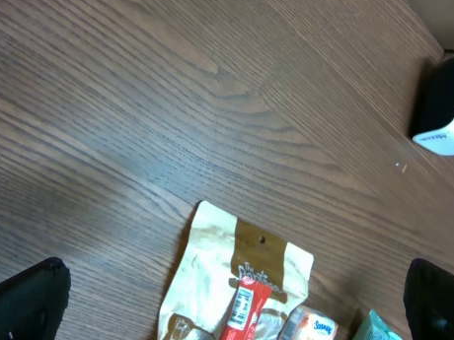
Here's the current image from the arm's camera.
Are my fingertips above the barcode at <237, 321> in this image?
Yes.
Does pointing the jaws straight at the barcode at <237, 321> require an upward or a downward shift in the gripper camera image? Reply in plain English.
The answer is down.
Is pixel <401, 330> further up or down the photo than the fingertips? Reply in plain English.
Pixel <401, 330> is further down in the photo.
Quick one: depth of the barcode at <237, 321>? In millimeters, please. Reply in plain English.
Close to 268 mm.
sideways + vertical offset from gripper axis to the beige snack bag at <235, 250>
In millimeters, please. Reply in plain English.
The gripper should go 3 mm to the right and 125 mm down.
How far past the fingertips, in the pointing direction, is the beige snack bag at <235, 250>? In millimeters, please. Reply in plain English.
153 mm along the approach axis.
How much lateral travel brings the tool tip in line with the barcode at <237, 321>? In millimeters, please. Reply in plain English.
Estimate: 4 mm to the right.
